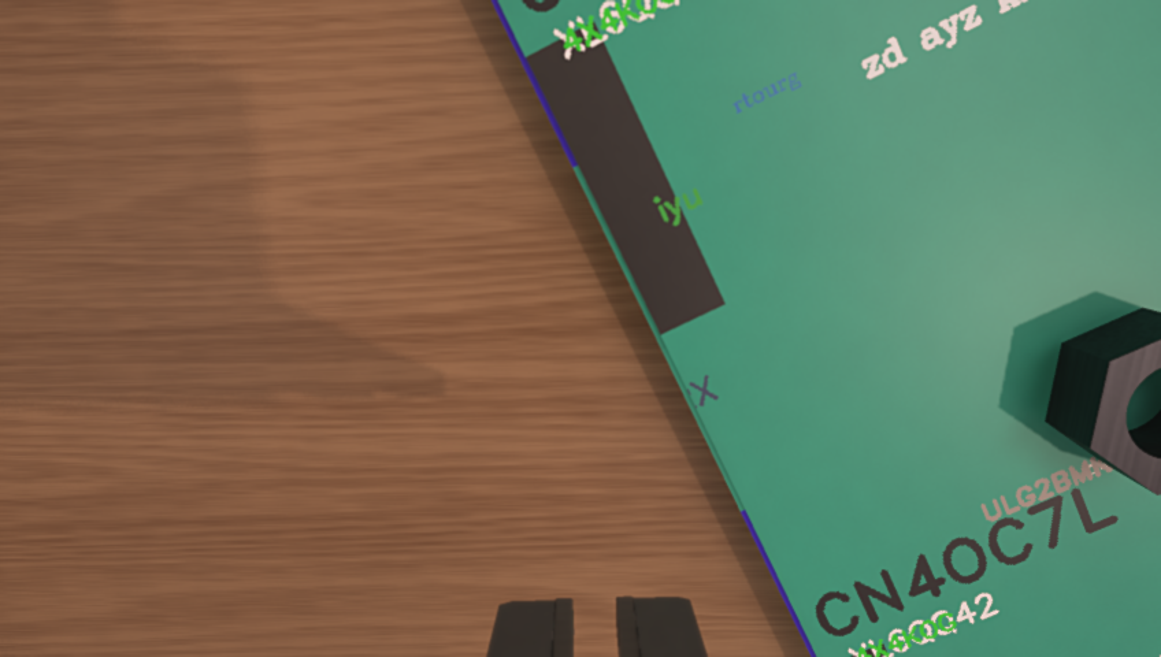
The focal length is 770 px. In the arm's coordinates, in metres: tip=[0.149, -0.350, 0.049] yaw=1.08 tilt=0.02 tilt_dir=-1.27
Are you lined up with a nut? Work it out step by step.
Nut: at (1105, 392)
Where the gripper would land: (594, 442)
Gap right in the picture ≈ 0.084 m
Gap up in the picture ≈ 0.017 m
Picture right, in the arm's axes = (cos(yaw), sin(yaw)) = (cos(1.08), sin(1.08)) = (0.471, 0.882)
Picture up, in the arm's axes = (-sin(yaw), cos(yaw)) = (-0.882, 0.471)
Move = gap right × picture right + gap up × picture up = 0.084 × (0.471, 0.882) + 0.017 × (-0.882, 0.471) = (0.025, 0.082) m
Goal = tip + move = (0.149, -0.350) + (0.025, 0.082) = (0.174, -0.268) m
Length of the move = √(0.025² + 0.082²) = 0.086 m
Lined up (within 0.02 m)? 0.086 ≥ 0.02, so no
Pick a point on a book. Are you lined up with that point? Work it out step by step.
Book: at (889, 289)
Where the gripper would land: (594, 442)
Gap right in the picture ≈ 0.053 m
Gap up in the picture ≈ 0.032 m
Picture right, in the arm's axes = (cos(yaw), sin(yaw)) = (cos(1.08), sin(1.08)) = (0.471, 0.882)
Picture up, in the arm's axes = (-sin(yaw), cos(yaw)) = (-0.882, 0.471)
Move = gap right × picture right + gap up × picture up = 0.053 × (0.471, 0.882) + 0.032 × (-0.882, 0.471) = (-0.003, 0.062) m
Goal = tip + move = (0.149, -0.350) + (-0.003, 0.062) = (0.146, -0.288) m
Length of the move = √((-0.003)² + 0.062²) = 0.062 m
Lined up (within 0.02 m)? 0.062 ≥ 0.02, so no
